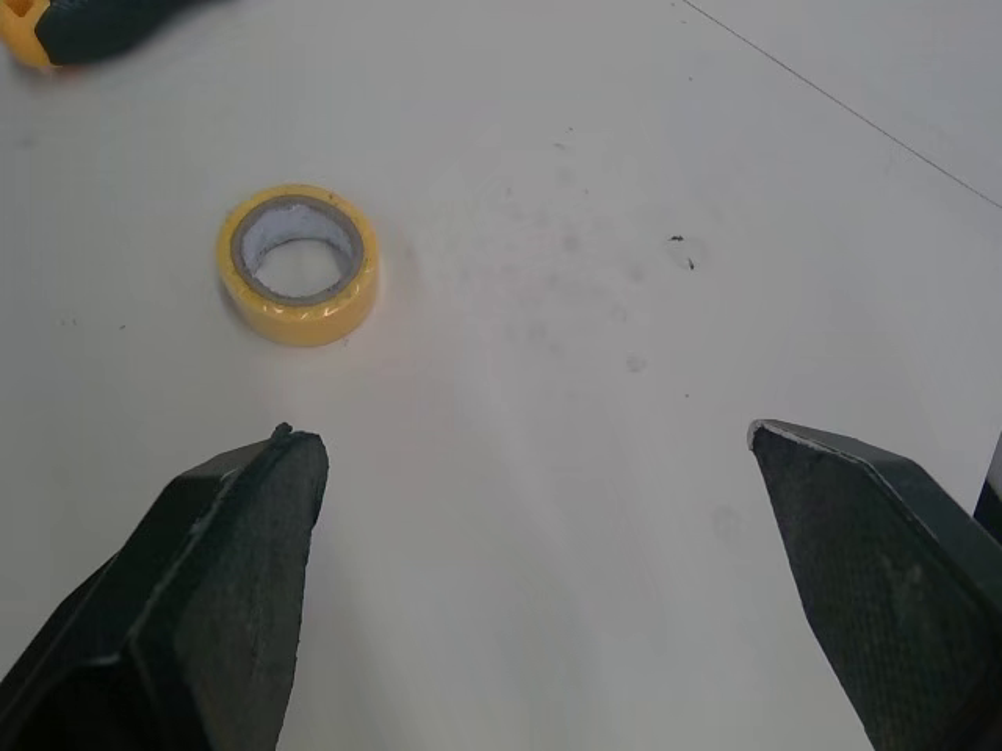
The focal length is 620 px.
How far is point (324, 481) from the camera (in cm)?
10.2
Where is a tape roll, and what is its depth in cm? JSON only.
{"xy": [299, 263], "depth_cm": 19.2}
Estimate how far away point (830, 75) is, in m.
0.27
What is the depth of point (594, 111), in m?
0.24
